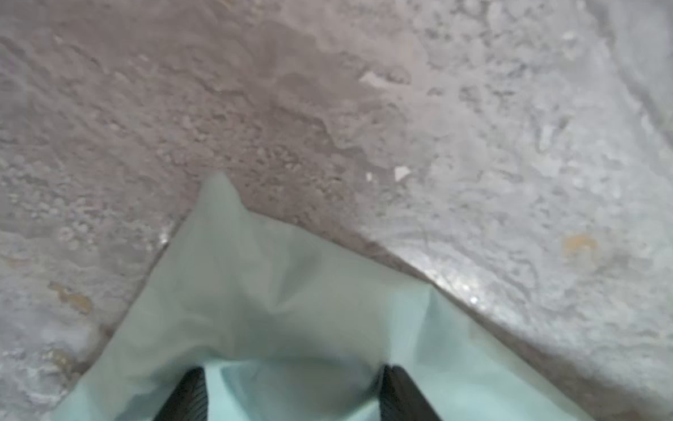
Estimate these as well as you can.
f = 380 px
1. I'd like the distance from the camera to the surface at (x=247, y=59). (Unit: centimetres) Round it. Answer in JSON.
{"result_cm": 8}
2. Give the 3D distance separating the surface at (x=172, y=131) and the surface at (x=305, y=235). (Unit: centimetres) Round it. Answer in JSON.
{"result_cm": 4}
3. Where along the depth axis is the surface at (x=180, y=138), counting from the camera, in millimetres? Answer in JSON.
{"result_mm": 81}
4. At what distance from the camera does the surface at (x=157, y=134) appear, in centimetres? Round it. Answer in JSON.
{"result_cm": 8}
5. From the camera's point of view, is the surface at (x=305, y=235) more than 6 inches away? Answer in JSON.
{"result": false}
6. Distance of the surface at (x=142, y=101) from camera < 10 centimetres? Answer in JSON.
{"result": true}
